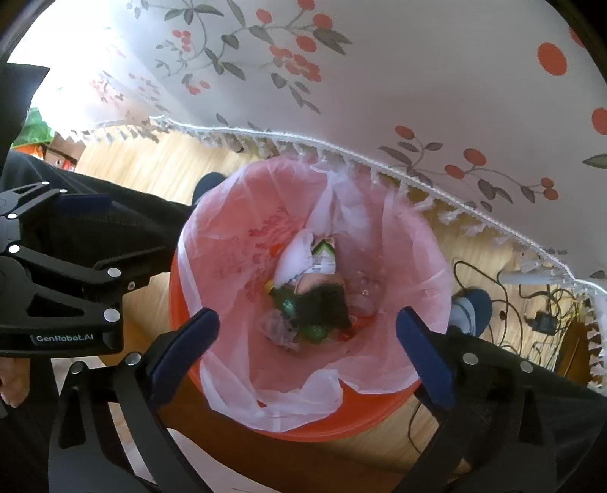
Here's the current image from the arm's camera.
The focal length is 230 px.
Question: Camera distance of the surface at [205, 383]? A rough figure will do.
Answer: The surface at [205, 383] sits about 200 mm away.

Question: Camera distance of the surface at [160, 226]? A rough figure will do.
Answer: The surface at [160, 226] sits about 294 mm away.

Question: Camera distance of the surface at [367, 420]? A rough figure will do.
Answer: The surface at [367, 420] sits about 181 mm away.

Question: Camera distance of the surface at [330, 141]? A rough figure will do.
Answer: The surface at [330, 141] sits about 149 mm away.

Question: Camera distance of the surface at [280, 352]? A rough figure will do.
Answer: The surface at [280, 352] sits about 358 mm away.

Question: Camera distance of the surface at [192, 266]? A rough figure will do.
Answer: The surface at [192, 266] sits about 244 mm away.

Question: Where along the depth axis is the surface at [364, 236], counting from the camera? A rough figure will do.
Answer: Somewhere near 306 mm.

